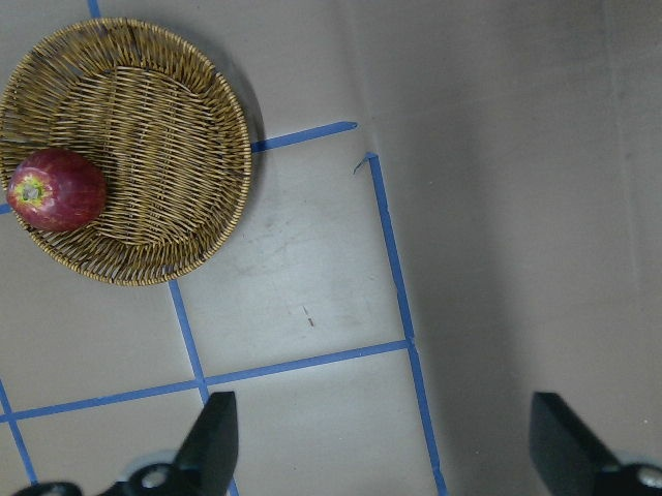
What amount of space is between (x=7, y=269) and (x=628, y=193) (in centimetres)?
65.1

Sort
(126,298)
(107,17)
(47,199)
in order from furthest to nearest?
1. (126,298)
2. (107,17)
3. (47,199)

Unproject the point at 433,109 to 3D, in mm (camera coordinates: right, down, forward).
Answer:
(91, -134, 466)

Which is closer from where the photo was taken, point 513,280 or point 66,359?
point 513,280

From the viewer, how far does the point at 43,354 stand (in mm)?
542

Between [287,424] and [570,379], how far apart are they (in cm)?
30.9

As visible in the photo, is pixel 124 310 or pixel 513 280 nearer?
pixel 513 280

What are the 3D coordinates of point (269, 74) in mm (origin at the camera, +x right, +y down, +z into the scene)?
(-68, -168, 468)

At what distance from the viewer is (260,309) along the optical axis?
1.691 ft

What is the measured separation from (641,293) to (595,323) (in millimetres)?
55

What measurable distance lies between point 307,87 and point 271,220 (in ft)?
0.448

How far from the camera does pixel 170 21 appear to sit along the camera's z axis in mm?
462

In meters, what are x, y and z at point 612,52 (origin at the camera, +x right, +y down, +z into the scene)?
(0.253, -0.182, 0.447)

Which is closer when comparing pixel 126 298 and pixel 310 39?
pixel 310 39

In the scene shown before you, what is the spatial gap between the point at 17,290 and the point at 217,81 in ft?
1.071

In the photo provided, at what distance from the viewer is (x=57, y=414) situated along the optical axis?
1.828 ft

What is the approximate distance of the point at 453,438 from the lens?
529 millimetres

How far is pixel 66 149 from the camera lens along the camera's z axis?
456 millimetres

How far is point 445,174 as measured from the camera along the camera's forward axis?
47.7 centimetres

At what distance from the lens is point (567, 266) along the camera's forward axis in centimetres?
49.0

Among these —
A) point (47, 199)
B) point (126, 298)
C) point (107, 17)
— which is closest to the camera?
point (47, 199)

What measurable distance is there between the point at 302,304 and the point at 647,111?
38.5 centimetres

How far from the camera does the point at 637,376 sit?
0.507 meters
